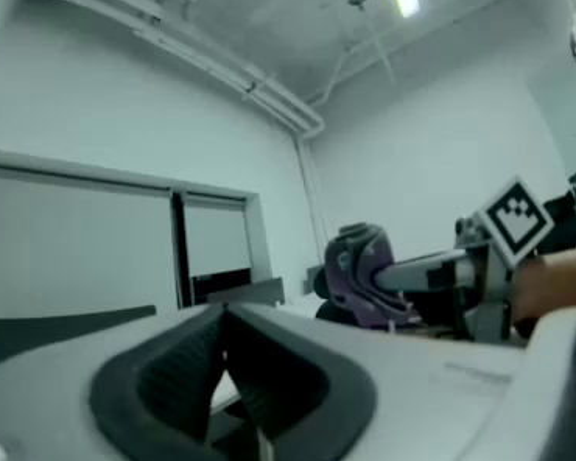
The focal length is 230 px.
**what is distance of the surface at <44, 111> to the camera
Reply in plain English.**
Depth: 66.7 cm.

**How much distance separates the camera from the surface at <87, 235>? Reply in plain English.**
Its depth is about 95.8 cm.

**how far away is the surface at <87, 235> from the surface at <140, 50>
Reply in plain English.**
Roughly 148.5 cm in a straight line.

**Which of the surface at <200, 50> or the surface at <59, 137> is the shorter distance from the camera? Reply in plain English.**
The surface at <59, 137> is nearer.

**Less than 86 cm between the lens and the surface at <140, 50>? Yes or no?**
no

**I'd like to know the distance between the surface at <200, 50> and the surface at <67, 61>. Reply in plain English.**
approx 106.9 cm

